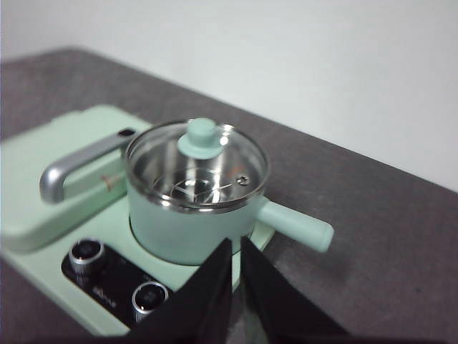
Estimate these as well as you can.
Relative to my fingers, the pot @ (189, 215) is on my left.
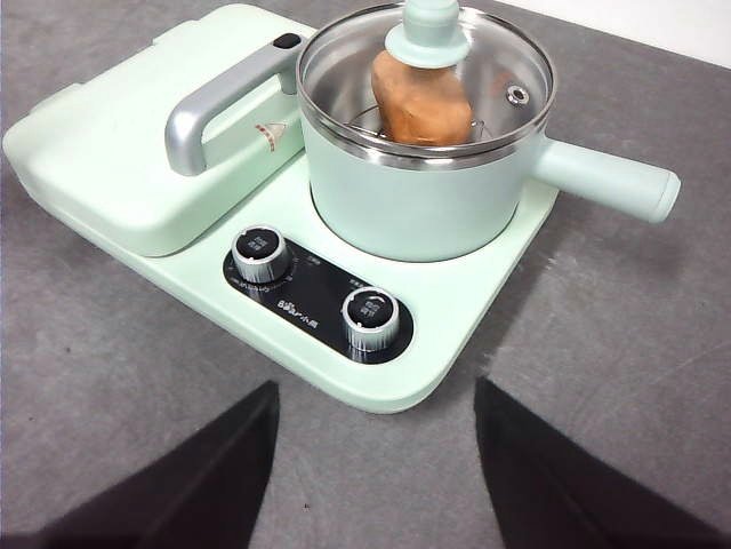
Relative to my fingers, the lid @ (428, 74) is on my right.
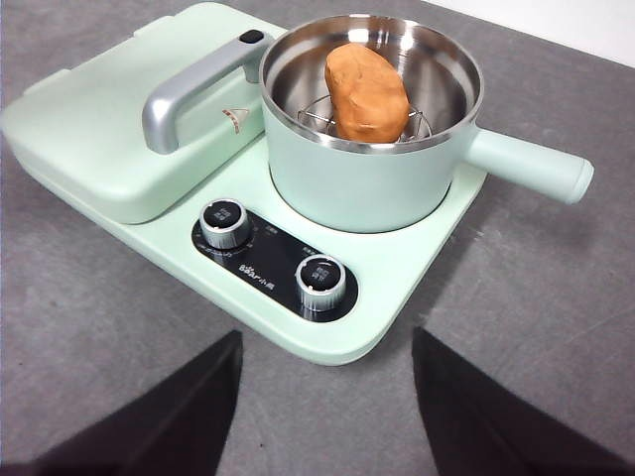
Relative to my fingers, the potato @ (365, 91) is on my right.
